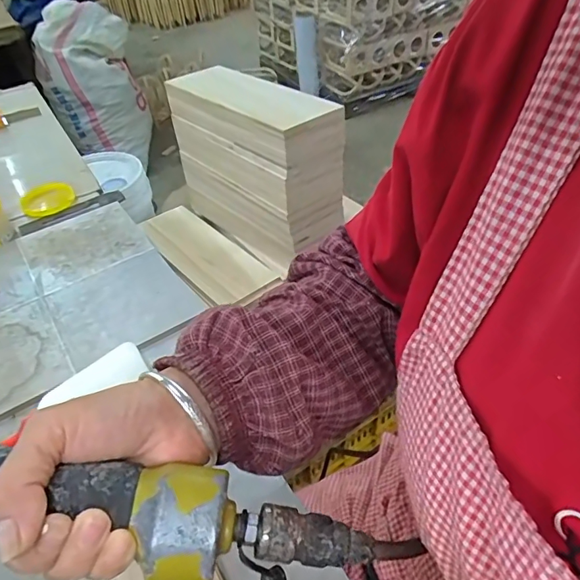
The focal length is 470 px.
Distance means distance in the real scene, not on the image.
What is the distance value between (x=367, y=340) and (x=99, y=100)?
1.961 metres

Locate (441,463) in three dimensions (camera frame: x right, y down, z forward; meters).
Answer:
(0.066, 0.076, 0.207)

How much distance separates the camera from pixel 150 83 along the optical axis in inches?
102.04

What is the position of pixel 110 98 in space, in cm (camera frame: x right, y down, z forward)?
(-74.0, -78.6, 195.4)

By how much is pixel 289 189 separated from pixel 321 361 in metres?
0.340

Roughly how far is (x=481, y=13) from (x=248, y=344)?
0.639 ft

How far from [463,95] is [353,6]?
91.04 inches

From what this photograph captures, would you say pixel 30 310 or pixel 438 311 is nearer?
pixel 438 311

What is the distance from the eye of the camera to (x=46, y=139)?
1.012 m

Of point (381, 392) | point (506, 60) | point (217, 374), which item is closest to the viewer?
point (506, 60)

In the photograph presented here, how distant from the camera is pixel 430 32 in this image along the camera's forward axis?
2509mm

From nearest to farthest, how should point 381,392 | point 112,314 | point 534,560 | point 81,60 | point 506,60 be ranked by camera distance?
point 534,560
point 506,60
point 381,392
point 112,314
point 81,60

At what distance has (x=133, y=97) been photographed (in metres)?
2.117

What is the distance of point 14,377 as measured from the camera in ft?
1.596

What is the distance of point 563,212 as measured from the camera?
0.179m

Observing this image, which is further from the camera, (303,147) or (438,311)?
(303,147)

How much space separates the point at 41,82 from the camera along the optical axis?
1.900 metres

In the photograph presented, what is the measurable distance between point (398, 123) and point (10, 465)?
2.689 meters

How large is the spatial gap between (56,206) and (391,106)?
2.239m

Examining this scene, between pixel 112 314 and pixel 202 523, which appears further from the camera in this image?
pixel 112 314

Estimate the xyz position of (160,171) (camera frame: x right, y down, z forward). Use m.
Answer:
(-0.586, -0.536, 2.144)

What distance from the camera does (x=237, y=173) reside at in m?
0.685

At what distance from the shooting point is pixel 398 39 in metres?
2.416
